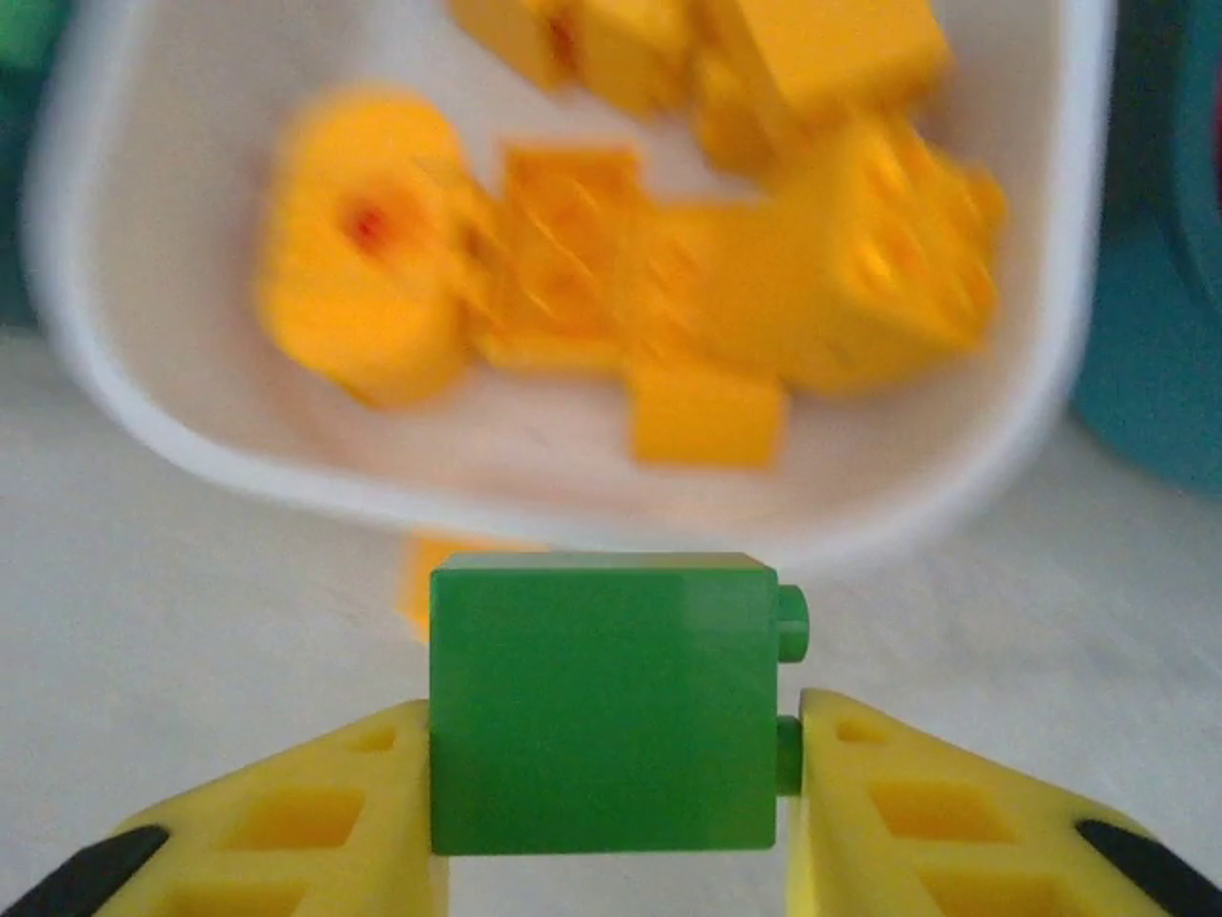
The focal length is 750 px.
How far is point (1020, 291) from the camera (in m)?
0.115
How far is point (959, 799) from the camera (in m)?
0.066
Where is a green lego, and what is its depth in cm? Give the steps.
Location: (602, 703)
Opposite edges: (430, 703), (776, 703)
Size in the image = 776 - 430 = 346 px
True size ≈ 3.8 cm
Depth = focal length × true size / size in the image = 750 × 3.8 / 346 = 8.2 cm
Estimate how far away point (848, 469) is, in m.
0.171
